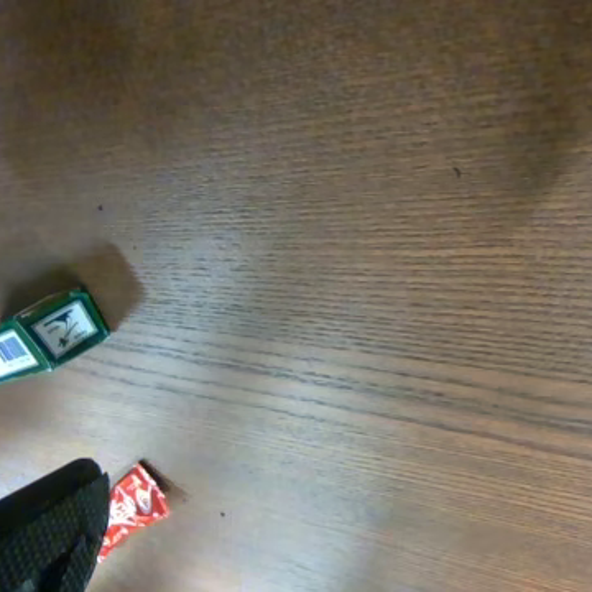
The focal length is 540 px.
sideways move to the barcode: 15.0 cm to the left
finger-to-green box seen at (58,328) gap: 18.5 cm
viewer distance to the barcode: 22.5 cm
